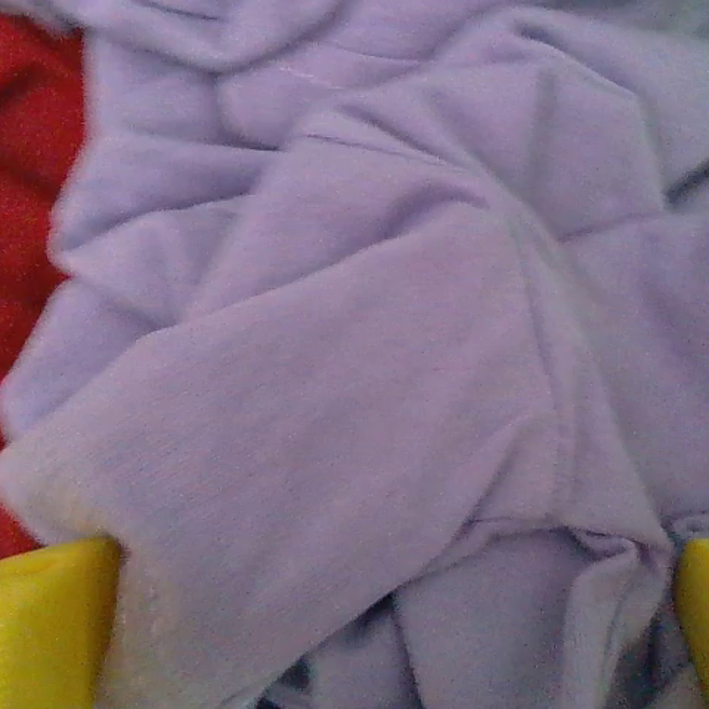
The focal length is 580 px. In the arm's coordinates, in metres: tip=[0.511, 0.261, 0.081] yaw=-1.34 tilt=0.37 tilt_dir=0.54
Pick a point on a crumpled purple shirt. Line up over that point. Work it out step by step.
Crumpled purple shirt: at (368, 370)
Going straight down, the gripper lands at: (405, 566)
Offset right in the picture ≈ -0.005 m
Offset up in the picture ≈ 0.032 m
Picture right, in the arm's axes = (cos(yaw), sin(yaw)) = (cos(-1.34), sin(-1.34)) = (0.229, -0.973)
Picture up, in the arm's axes = (-sin(yaw), cos(yaw)) = (0.973, 0.229)
Move = offset right × picture right + offset up × picture up = -0.005 × (0.229, -0.973) + 0.032 × (0.973, 0.229) = (0.030, 0.012) m
Target = tip + move = (0.511, 0.261) + (0.030, 0.012) = (0.541, 0.273) m
Distance to move = √(0.030² + 0.012²) = 0.032 m
Lined up already (within 0.02 m)? 0.032 ≥ 0.02, so no
